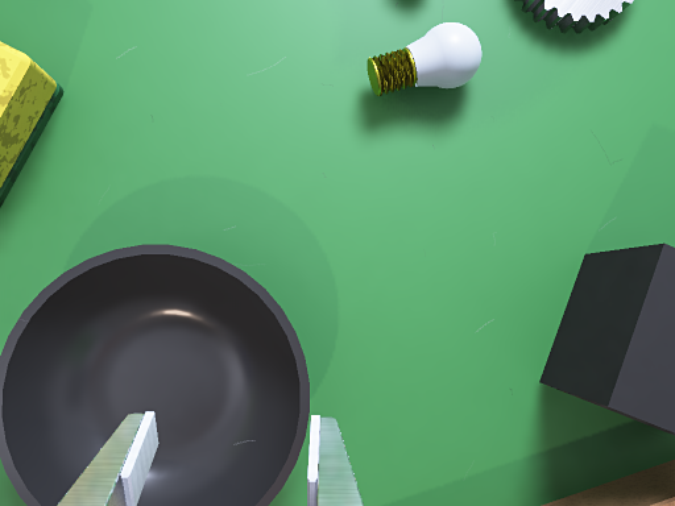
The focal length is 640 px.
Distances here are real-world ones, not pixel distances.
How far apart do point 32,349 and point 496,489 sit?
0.164 m

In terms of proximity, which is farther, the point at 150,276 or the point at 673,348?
the point at 150,276

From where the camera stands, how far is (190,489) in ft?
0.691

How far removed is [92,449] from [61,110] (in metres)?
0.118

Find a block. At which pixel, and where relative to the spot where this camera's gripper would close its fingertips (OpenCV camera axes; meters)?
(620, 335), offset (0.103, -0.007, 0.076)

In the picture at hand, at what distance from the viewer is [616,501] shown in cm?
21.5

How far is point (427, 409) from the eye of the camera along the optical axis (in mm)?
228

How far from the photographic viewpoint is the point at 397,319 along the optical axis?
230 millimetres

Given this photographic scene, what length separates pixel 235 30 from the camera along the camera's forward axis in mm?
232

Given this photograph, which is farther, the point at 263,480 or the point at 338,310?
the point at 338,310

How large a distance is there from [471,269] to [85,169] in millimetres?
142

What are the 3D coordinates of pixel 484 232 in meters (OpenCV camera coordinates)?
(0.054, -0.007, 0.234)

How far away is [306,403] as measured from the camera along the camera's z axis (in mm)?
198

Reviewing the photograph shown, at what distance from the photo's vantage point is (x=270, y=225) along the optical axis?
8.99 inches

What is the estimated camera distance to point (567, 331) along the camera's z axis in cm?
22.6

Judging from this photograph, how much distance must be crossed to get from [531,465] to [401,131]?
13.0cm

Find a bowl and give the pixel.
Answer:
(162, 361)

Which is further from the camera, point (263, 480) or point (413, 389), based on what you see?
point (413, 389)

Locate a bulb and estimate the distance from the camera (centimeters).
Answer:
(429, 61), 21.7 centimeters

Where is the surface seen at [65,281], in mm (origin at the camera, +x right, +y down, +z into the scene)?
(-83, 9, 195)
